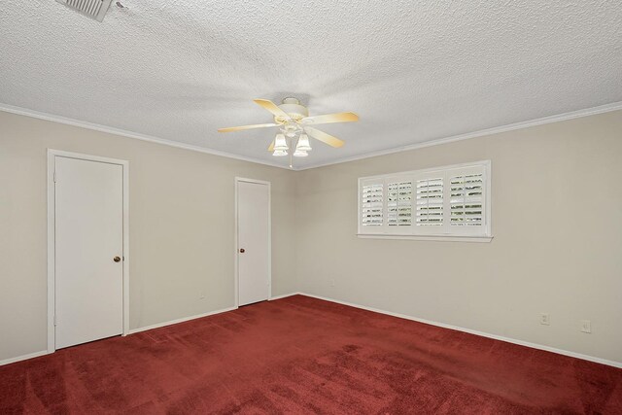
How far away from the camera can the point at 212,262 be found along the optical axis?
4590 mm

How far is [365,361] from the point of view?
9.75 feet

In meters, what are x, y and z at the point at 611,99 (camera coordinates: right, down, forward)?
(2.79, -1.00, 2.74)

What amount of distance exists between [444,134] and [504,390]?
2.84m

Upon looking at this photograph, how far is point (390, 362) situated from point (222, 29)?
3150mm

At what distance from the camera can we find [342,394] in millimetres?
2396

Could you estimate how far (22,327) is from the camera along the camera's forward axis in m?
2.99

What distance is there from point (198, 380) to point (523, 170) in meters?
4.02

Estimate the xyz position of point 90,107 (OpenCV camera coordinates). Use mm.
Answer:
(-2204, -1002, 2957)

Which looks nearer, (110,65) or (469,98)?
(110,65)

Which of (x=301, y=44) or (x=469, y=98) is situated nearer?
(x=301, y=44)

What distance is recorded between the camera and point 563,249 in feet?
10.2

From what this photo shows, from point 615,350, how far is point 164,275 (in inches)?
201

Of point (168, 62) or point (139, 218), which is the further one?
point (139, 218)

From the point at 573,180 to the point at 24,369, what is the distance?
5730 mm

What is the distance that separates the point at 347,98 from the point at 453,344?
9.67ft

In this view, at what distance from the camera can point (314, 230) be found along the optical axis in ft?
18.6

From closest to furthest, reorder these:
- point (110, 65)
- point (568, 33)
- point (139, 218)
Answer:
point (568, 33) < point (110, 65) < point (139, 218)

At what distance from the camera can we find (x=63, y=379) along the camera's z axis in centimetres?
262

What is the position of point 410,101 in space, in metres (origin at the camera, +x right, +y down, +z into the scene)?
(0.95, -1.01, 2.81)

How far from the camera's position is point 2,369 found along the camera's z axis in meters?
2.77

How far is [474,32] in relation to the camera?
1.79 meters

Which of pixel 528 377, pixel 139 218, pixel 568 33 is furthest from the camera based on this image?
pixel 139 218
